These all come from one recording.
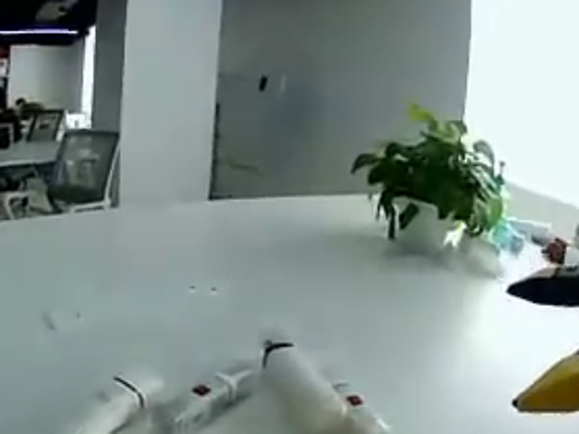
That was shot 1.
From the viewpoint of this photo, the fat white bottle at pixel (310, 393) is 40.8 cm away.
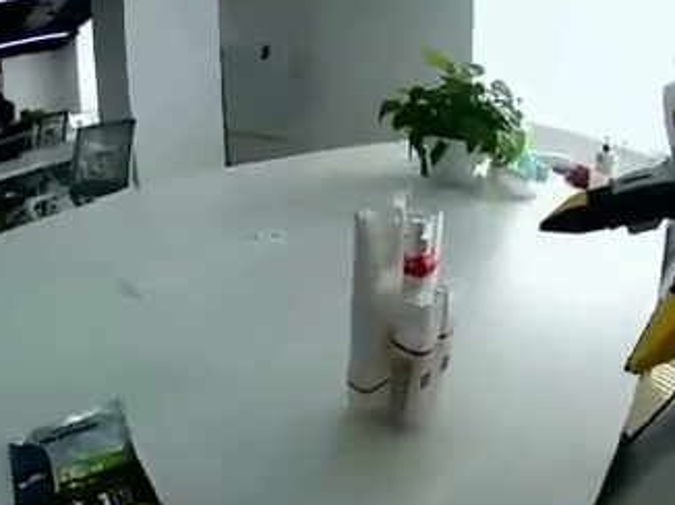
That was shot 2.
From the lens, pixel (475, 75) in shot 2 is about 111.2 cm away.
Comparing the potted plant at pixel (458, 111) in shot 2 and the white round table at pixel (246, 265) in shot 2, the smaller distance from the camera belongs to the white round table.
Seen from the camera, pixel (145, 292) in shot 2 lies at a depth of 55.2 cm.
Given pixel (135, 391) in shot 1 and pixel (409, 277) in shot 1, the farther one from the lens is pixel (409, 277) in shot 1.
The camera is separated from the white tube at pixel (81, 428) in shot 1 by 31.8 cm.
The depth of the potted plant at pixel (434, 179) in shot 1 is 100.9 cm.
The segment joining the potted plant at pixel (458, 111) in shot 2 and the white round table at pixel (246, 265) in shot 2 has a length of 70.8 cm.
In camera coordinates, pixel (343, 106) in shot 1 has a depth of 322.2 cm.
